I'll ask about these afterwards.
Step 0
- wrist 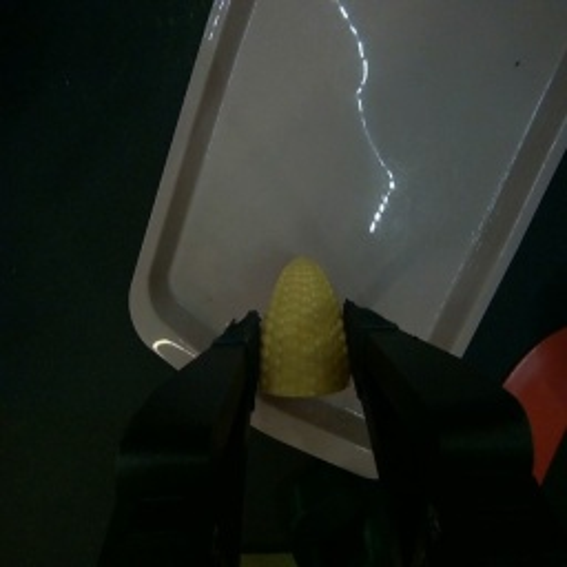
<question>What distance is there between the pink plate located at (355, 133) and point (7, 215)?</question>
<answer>Looks like 17.5 centimeters.</answer>
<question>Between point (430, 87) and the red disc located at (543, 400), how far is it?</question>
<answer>~13.5 centimeters</answer>
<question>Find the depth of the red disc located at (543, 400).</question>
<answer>Roughly 18.1 centimeters.</answer>
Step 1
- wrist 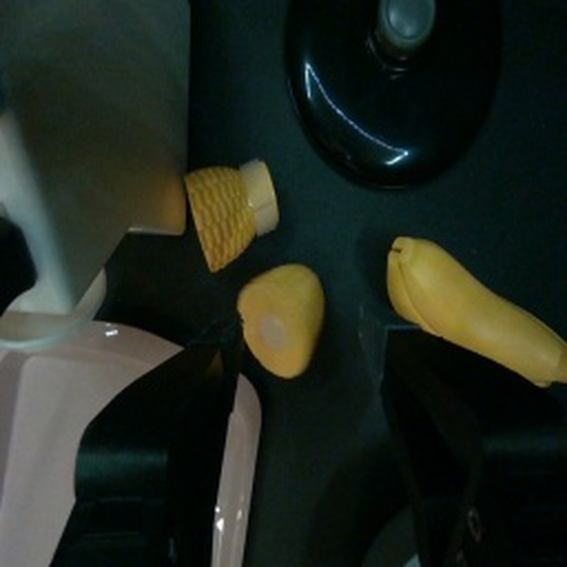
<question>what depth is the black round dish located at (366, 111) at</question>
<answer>Roughly 19.2 centimeters from the viewpoint.</answer>
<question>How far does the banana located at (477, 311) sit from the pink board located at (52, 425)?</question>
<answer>Around 24.8 centimeters.</answer>
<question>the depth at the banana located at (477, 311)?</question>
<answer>Close to 17.2 centimeters.</answer>
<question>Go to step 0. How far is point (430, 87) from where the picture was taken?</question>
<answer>15.7 centimeters or so.</answer>
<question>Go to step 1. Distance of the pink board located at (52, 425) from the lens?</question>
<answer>Somewhere near 21.1 centimeters.</answer>
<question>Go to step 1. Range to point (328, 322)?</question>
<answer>Looks like 20.6 centimeters.</answer>
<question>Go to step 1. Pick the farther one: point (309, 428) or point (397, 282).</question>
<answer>Point (309, 428) sits farther back.</answer>
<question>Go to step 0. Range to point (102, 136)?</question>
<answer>Point (102, 136) sits about 16.5 centimeters away.</answer>
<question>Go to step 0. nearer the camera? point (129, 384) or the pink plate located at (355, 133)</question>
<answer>The closer one is the pink plate located at (355, 133).</answer>
